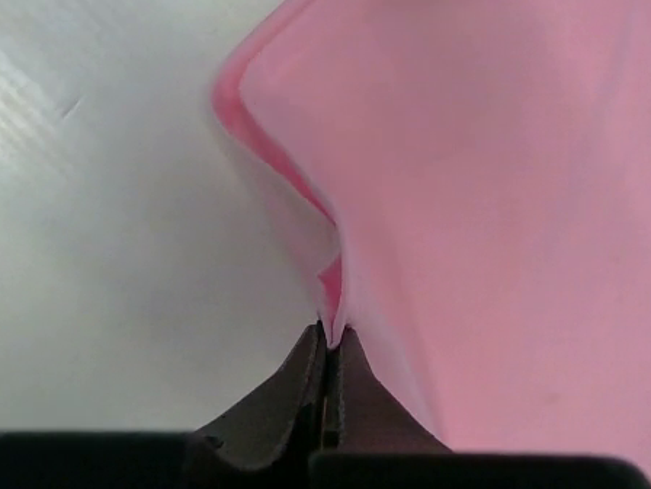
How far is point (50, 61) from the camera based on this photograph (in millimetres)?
219

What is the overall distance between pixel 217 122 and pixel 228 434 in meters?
0.185

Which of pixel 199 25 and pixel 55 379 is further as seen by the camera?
pixel 55 379

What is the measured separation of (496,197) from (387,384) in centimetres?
12.2

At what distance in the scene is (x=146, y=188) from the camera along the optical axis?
0.807 ft

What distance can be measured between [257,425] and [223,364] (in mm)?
214

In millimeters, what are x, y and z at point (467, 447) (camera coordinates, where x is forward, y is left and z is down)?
(361, -93, 133)

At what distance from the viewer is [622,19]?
27.6 centimetres

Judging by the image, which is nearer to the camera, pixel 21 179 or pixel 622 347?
pixel 21 179

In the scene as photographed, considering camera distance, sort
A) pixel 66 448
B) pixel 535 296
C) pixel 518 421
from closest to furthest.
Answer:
pixel 66 448 → pixel 535 296 → pixel 518 421

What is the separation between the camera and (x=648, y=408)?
0.399m

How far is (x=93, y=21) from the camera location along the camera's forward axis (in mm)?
218

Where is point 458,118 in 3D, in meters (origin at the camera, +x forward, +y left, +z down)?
(0.272, -0.064, -0.060)

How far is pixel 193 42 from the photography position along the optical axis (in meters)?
0.230

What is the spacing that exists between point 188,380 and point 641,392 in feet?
1.035

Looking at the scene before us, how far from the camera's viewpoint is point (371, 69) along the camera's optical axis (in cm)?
25.2

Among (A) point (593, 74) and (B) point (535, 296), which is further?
(B) point (535, 296)

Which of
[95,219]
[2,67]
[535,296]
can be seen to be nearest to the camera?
[2,67]

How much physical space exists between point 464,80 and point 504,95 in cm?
2.4

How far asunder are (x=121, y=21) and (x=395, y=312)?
7.33 inches

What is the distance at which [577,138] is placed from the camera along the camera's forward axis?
0.966 feet

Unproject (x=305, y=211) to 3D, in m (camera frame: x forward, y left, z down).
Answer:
(0.269, 0.009, -0.015)

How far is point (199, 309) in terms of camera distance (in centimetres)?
27.4
